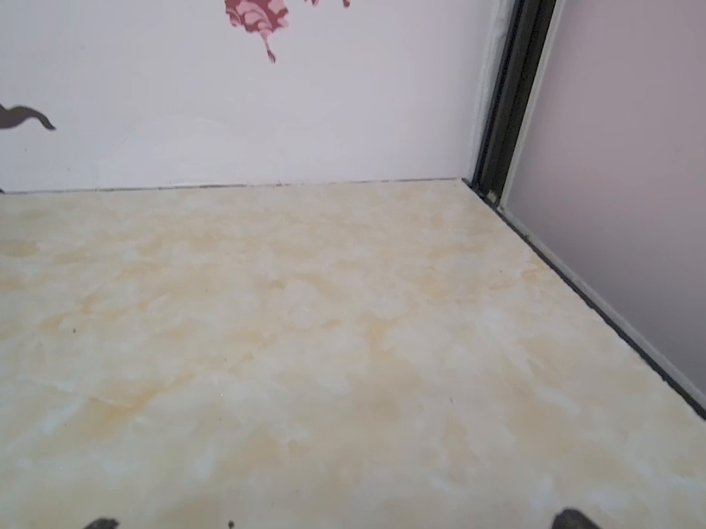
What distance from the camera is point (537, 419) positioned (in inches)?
9.71

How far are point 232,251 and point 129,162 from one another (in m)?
0.20

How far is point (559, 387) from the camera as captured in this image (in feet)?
0.88

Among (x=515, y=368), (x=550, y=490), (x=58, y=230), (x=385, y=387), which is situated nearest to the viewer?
(x=550, y=490)

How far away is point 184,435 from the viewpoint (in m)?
0.22

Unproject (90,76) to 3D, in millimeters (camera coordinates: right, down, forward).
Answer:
(-260, -172, 432)

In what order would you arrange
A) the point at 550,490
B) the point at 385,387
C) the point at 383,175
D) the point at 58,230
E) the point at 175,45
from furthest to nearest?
the point at 383,175
the point at 175,45
the point at 58,230
the point at 385,387
the point at 550,490

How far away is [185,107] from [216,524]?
399 millimetres

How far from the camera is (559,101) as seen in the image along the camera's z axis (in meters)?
0.47

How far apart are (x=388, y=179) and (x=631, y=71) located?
0.26 metres

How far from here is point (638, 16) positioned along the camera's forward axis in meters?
0.38

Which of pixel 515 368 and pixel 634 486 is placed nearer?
pixel 634 486

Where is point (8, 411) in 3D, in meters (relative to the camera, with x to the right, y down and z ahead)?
(-0.181, 0.073, 0.220)

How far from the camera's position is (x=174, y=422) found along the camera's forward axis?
0.736 feet

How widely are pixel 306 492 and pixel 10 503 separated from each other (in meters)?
0.13

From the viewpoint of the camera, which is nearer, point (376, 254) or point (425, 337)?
point (425, 337)

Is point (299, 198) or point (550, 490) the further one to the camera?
point (299, 198)

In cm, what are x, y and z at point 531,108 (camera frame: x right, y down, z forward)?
(19.7, -16.1, 50.7)

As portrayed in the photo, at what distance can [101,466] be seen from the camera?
0.660 ft

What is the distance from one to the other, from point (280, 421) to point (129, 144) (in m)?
0.37

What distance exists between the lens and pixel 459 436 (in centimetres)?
23.3

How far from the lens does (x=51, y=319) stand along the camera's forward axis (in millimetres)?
278

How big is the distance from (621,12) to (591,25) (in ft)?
0.11
